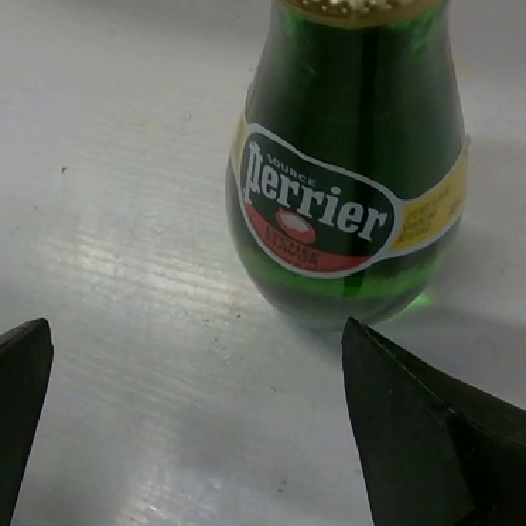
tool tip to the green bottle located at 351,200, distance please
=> ~6.2 centimeters.
